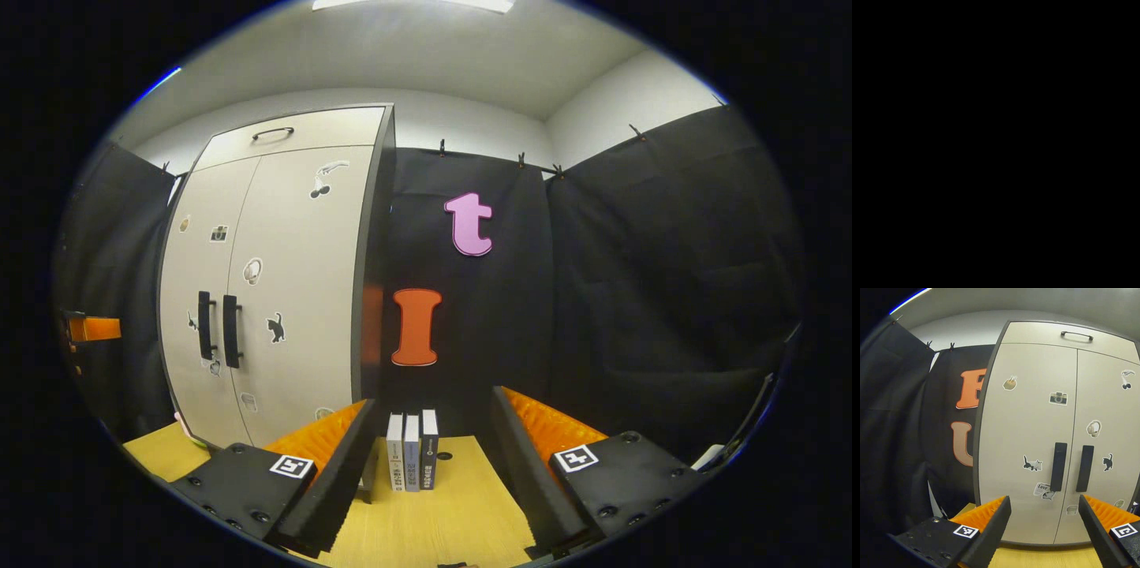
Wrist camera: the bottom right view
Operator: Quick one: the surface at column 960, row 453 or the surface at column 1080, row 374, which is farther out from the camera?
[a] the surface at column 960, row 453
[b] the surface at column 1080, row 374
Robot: [a] the surface at column 960, row 453
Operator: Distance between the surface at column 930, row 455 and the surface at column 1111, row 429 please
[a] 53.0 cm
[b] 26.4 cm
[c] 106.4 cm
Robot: [c] 106.4 cm
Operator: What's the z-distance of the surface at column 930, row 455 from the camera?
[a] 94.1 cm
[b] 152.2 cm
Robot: [a] 94.1 cm
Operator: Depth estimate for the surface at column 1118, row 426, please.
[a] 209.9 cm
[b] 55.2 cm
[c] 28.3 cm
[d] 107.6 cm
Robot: [c] 28.3 cm
